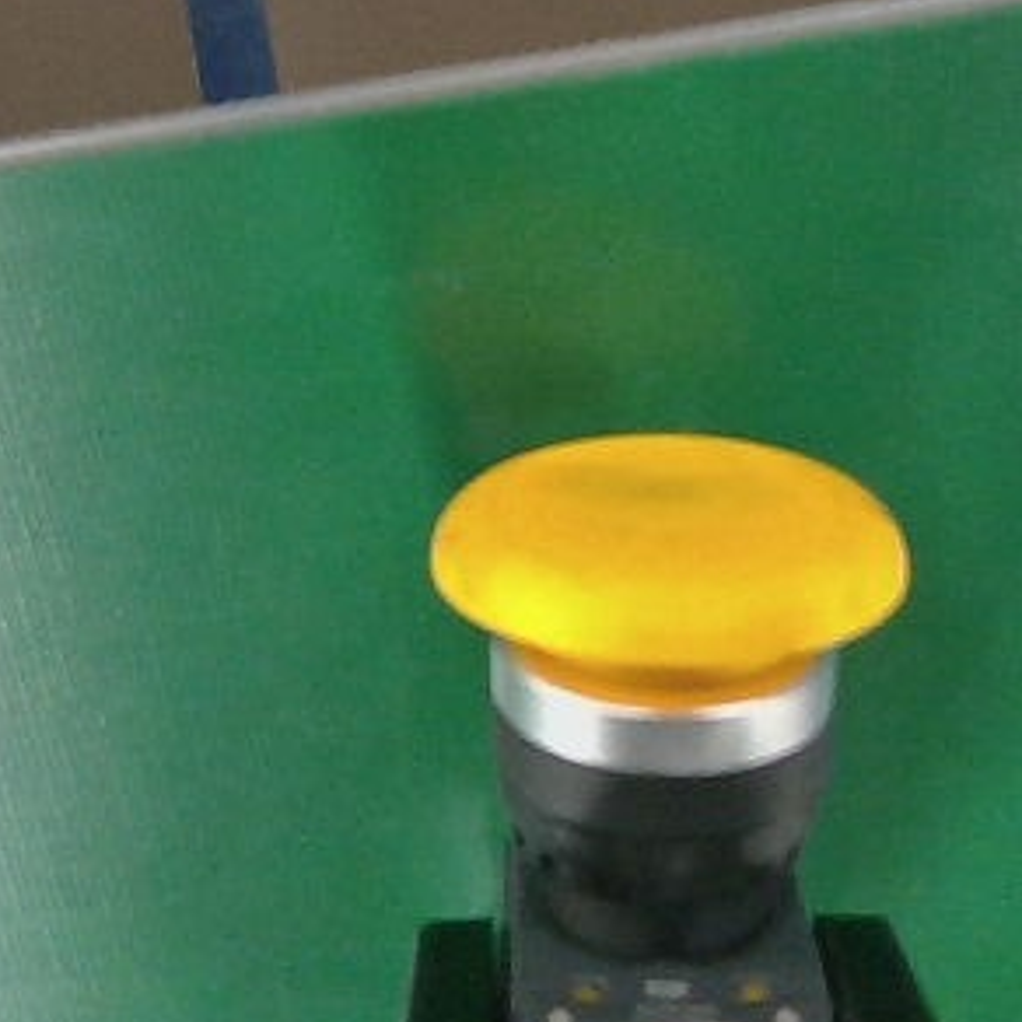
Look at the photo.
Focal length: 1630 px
Query: I want to know how far the yellow button near 670,572 is from the camera. (in inches)
Result: From the look of it, the yellow button near 670,572 is 5 inches from the camera.
